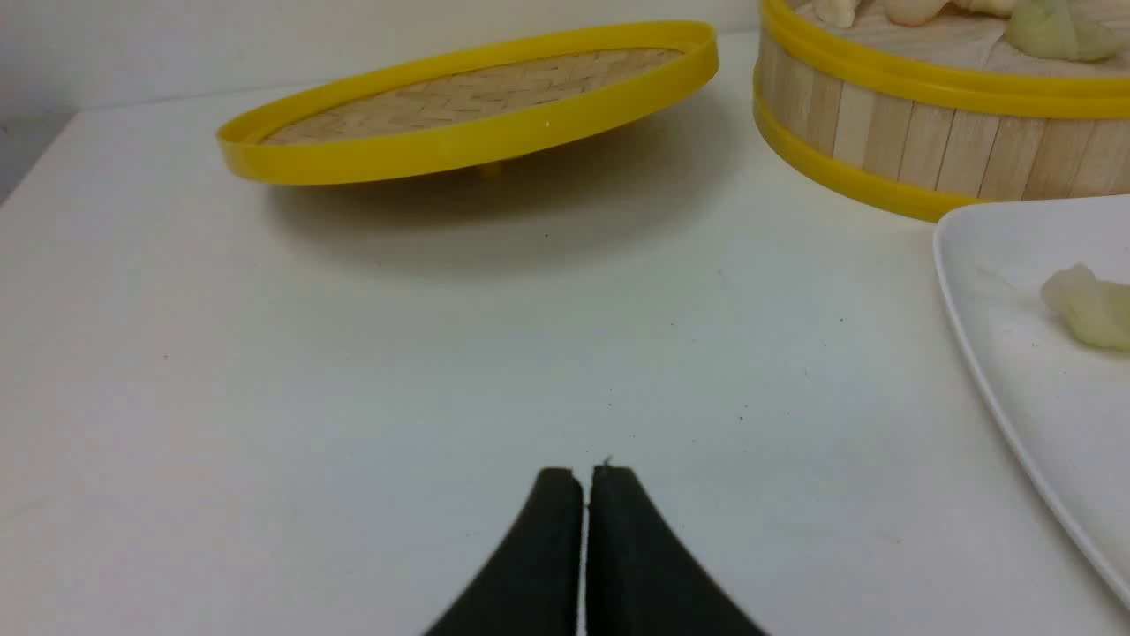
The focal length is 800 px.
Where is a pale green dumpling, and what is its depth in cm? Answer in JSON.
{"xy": [1088, 301], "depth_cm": 29.9}
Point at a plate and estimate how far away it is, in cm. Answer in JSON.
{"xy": [378, 109], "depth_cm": 49.2}
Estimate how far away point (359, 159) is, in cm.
32.9
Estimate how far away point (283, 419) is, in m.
0.315
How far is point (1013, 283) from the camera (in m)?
0.335
